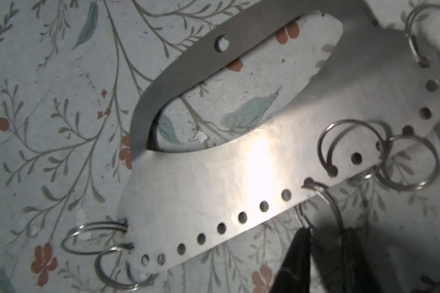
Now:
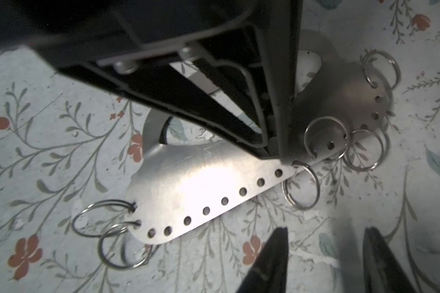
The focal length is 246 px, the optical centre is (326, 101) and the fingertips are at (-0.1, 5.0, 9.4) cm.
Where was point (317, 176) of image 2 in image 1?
[337, 201]
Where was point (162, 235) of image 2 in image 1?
[155, 264]
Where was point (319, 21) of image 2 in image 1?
out of view
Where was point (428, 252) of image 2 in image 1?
out of view
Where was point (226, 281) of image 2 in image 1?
out of view
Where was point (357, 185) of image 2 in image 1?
[398, 209]
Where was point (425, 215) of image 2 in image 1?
out of view
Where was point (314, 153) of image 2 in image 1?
[333, 169]
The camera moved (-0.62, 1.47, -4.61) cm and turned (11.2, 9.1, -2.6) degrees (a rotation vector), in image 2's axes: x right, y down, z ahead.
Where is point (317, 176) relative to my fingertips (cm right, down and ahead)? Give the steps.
In image 1: (337, 201)
Lens distortion: small
With the camera's turn undone = (337, 201) rotated by (-11.2, -9.1, 2.6) degrees = (290, 263)
Disparity in y = 263 - 176 = 87 px
Pixels from centre = 263 - 101 = 162 px
Depth = (focal length × move down - pixels from centre × move ahead) / disparity = (246 × 1.47 - 162 × (-4.61)) / 87 = (361.62 - (-746.82)) / 87 = 1108.44 / 87 = 12.7 cm
Right of the camera ≈ -0.5 cm
Down from the camera ≈ 3.7 cm
From the fingertips = (right, down, depth) - fingertips = (-0.5, 3.7, 12.7) - (-0.1, 5.0, 9.4) = (-0.4, -1.3, 3.3) cm
Would the fingertips close on that exact spot? no
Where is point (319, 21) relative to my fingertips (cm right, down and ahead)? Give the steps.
In image 1: out of view, so can't triangulate
Depth ≈ 16.3 cm
Right of the camera ≈ -0.5 cm
Down from the camera ≈ -4.9 cm
From the fingertips = (right, down, depth) - fingertips = (-0.5, -4.9, 16.3) - (-0.1, 5.0, 9.4) = (-0.4, -9.9, 6.9) cm
Would the fingertips close on that exact spot? no
